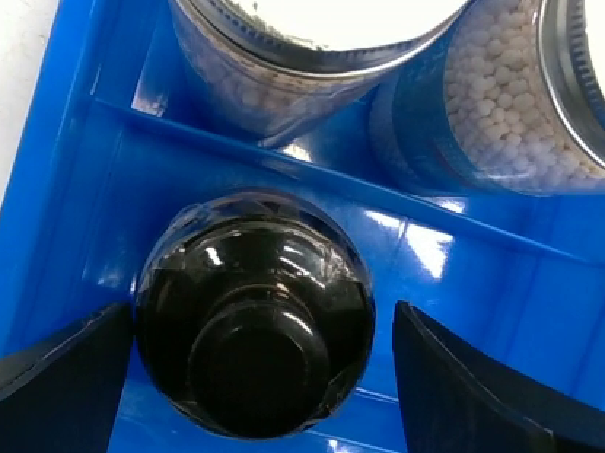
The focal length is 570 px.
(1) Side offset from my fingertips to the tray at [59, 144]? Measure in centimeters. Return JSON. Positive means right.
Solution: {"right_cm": -5}
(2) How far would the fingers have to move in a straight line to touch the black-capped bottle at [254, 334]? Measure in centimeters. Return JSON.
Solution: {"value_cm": 5}
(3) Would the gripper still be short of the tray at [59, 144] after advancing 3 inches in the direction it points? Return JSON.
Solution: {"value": false}
